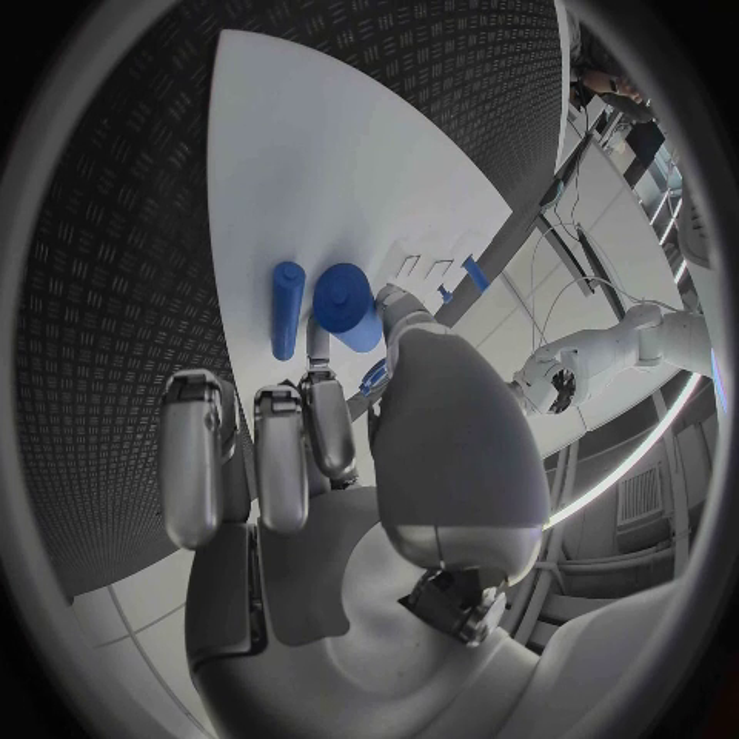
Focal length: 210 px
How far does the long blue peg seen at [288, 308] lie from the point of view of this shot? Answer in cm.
I'd say 8.6 cm.

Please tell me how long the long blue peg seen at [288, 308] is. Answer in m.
Around 0.046 m, longest side.

